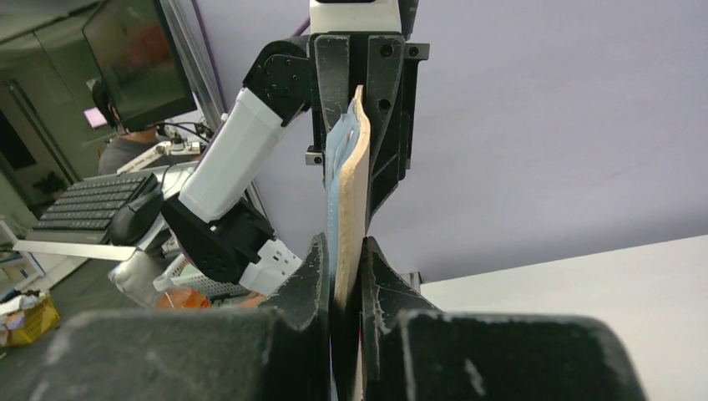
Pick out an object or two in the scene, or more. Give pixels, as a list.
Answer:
- holder [351,184]

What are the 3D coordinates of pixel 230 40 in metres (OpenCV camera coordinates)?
(-0.217, -0.289, 0.643)

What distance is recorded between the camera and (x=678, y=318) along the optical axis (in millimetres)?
532

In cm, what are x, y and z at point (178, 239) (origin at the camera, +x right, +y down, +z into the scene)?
(-21.3, 4.6, 44.1)

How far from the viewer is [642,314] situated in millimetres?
556

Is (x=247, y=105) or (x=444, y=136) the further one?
(x=444, y=136)

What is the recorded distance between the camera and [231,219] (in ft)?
1.499

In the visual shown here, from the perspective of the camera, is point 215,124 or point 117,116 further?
point 117,116

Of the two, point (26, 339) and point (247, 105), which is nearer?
point (247, 105)

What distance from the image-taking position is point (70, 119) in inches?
160.91

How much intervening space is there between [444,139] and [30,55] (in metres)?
5.032

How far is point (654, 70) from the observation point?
0.592 meters

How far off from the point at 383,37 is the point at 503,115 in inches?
19.84

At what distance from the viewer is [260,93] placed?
336mm

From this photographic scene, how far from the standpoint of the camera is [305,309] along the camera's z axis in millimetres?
76

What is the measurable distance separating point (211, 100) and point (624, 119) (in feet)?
2.449

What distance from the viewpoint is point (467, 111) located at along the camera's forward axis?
652mm

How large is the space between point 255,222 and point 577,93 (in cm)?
57.9
